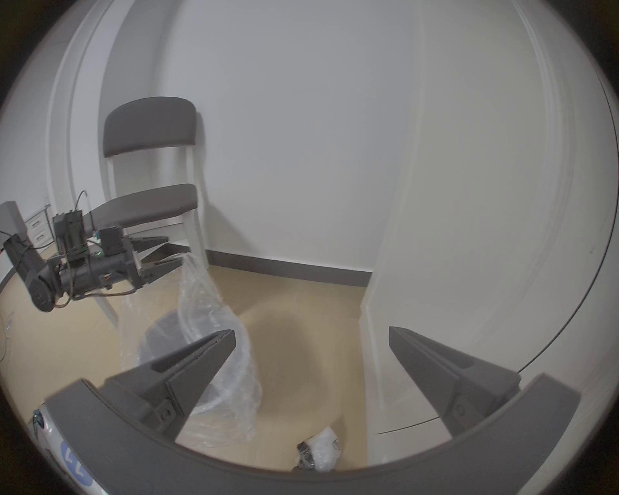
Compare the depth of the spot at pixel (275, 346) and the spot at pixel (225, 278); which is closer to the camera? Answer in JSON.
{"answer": "spot at pixel (275, 346)"}

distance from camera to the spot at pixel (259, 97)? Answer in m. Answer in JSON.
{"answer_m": 0.443}

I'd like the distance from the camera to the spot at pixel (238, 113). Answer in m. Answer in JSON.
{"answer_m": 0.472}

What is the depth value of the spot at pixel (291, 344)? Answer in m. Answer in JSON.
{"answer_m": 0.501}

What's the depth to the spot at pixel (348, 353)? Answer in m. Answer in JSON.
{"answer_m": 0.483}

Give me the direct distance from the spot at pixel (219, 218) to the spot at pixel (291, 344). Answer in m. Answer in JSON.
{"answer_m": 0.600}

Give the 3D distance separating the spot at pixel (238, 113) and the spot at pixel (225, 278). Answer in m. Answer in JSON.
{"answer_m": 0.703}

